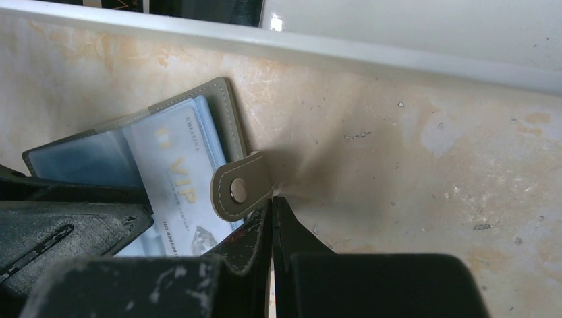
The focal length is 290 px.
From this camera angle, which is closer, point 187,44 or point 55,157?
point 187,44

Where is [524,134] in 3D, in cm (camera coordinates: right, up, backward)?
(8.9, 0.9, -10.5)

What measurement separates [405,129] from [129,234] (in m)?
0.142

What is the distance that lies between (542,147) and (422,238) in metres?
0.056

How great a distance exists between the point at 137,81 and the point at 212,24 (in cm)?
6.5

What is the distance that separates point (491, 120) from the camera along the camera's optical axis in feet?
0.354

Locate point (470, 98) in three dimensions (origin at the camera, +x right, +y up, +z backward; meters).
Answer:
(0.071, 0.023, -0.109)

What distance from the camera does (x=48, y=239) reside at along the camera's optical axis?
135 millimetres

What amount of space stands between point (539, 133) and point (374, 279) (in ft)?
0.363

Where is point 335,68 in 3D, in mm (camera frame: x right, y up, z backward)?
(24, 39, -127)

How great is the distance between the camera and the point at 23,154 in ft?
0.622

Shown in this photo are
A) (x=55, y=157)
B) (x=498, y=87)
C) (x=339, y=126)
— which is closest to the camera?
(x=498, y=87)

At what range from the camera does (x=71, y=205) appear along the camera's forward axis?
14.0cm

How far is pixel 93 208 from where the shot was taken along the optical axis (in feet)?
0.466

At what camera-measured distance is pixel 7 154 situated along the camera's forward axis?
0.829 ft

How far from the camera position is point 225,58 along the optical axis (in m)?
0.147

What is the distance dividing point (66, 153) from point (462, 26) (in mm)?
217

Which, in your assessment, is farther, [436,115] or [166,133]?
[166,133]

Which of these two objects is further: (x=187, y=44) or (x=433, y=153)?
(x=187, y=44)

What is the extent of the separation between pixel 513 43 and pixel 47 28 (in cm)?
26.1

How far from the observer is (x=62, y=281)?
0.032m

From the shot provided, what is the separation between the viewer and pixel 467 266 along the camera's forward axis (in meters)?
0.122

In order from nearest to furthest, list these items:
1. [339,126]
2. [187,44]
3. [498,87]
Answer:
[498,87] < [339,126] < [187,44]
